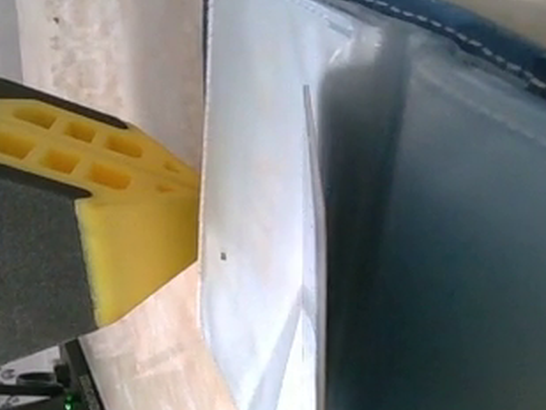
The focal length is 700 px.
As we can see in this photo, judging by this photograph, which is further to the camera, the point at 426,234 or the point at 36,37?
the point at 36,37

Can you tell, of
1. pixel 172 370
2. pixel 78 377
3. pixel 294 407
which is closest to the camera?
pixel 294 407

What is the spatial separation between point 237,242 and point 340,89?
54 millimetres

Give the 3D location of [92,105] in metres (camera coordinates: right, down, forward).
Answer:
(-0.086, -0.047, 0.342)

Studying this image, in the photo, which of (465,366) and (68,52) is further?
(68,52)

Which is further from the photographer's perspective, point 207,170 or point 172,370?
point 172,370

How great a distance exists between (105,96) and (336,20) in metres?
0.22

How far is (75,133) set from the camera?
0.19 meters

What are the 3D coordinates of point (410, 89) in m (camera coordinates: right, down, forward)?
(0.019, -0.016, 0.096)

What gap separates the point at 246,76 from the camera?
0.14 metres

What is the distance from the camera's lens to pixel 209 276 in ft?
0.56

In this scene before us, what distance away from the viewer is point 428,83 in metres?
0.09

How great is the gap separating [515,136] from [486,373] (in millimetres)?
31

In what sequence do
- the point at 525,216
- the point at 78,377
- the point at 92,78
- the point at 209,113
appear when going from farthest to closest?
1. the point at 78,377
2. the point at 92,78
3. the point at 209,113
4. the point at 525,216

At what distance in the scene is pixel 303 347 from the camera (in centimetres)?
12.7

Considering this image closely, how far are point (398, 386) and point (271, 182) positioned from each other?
47 mm

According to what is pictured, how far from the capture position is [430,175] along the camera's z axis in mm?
94

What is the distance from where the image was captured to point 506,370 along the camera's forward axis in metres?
0.08

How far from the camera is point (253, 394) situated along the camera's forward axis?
15.1 centimetres

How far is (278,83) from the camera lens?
5.02 inches

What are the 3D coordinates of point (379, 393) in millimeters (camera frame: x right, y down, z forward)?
(17, 31, 111)

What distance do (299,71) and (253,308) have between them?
5.3 centimetres

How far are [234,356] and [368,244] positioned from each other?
0.207 feet
